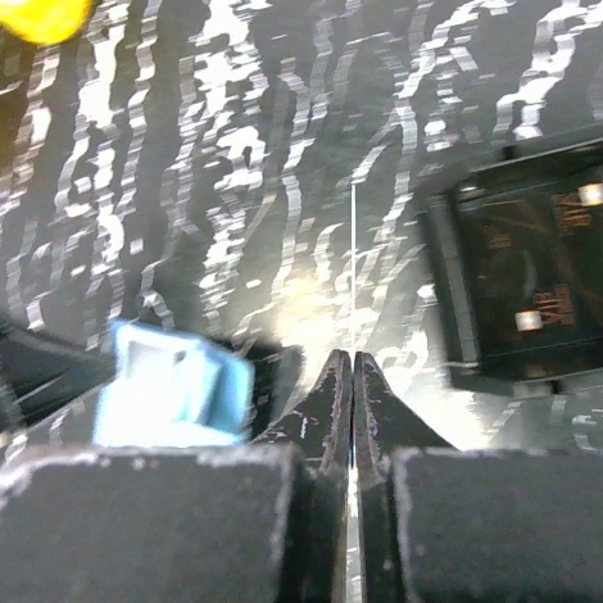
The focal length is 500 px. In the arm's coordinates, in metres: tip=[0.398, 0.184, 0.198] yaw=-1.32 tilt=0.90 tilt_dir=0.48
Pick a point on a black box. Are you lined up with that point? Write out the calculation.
Black box: pixel (548, 276)
Spot straight below the gripper: (437, 329)
Offset right in the picture ≈ 0.067 m
Offset up in the picture ≈ 0.033 m
Picture right, in the arm's axes = (cos(yaw), sin(yaw)) = (cos(-1.32), sin(-1.32)) = (0.248, -0.969)
Picture up, in the arm's axes = (-sin(yaw), cos(yaw)) = (0.969, 0.248)
Move = offset right × picture right + offset up × picture up = 0.067 × (0.248, -0.969) + 0.033 × (0.969, 0.248) = (0.049, -0.057) m
Goal = tip + move = (0.398, 0.184) + (0.049, -0.057) = (0.447, 0.127) m
Distance to move = √(0.049² + (-0.057)²) = 0.075 m
Lined up (within 0.02 m)? 0.075 ≥ 0.02, so no
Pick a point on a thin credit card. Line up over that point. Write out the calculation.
Thin credit card: pixel (353, 263)
Spot straight below the gripper: (437, 329)
Offset right in the picture ≈ -0.056 m
Offset up in the picture ≈ 0.044 m
Picture right, in the arm's axes = (cos(yaw), sin(yaw)) = (cos(-1.32), sin(-1.32)) = (0.248, -0.969)
Picture up, in the arm's axes = (-sin(yaw), cos(yaw)) = (0.969, 0.248)
Move = offset right × picture right + offset up × picture up = -0.056 × (0.248, -0.969) + 0.044 × (0.969, 0.248) = (0.029, 0.065) m
Goal = tip + move = (0.398, 0.184) + (0.029, 0.065) = (0.427, 0.249) m
Distance to move = √(0.029² + 0.065²) = 0.071 m
Lined up before the move (within 0.02 m)? 0.071 ≥ 0.02, so no
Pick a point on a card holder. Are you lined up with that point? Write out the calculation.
Card holder: pixel (169, 385)
Spot straight below the gripper: (437, 329)
Offset right in the picture ≈ -0.191 m
Offset up in the picture ≈ -0.042 m
Picture right, in the arm's axes = (cos(yaw), sin(yaw)) = (cos(-1.32), sin(-1.32)) = (0.248, -0.969)
Picture up, in the arm's axes = (-sin(yaw), cos(yaw)) = (0.969, 0.248)
Move = offset right × picture right + offset up × picture up = -0.191 × (0.248, -0.969) + (-0.042) × (0.969, 0.248) = (-0.088, 0.175) m
Goal = tip + move = (0.398, 0.184) + (-0.088, 0.175) = (0.310, 0.359) m
Distance to move = √((-0.088)² + 0.175²) = 0.196 m
Lined up (within 0.02 m)? 0.196 ≥ 0.02, so no
